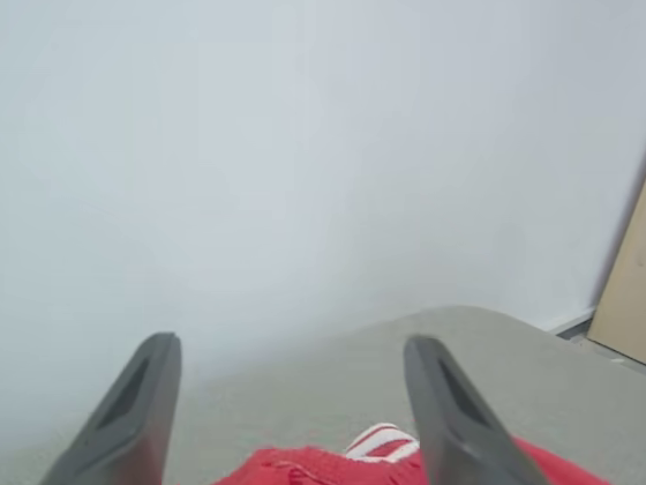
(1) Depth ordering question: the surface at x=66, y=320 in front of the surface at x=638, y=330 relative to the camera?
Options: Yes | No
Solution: Yes
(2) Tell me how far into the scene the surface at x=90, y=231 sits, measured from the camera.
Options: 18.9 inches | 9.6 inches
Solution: 18.9 inches
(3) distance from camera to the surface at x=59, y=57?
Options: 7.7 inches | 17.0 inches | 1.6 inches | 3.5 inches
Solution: 17.0 inches
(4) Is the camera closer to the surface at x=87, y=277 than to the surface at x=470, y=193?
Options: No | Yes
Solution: Yes
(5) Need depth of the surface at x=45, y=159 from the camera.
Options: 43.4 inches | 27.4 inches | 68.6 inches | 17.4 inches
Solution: 17.4 inches
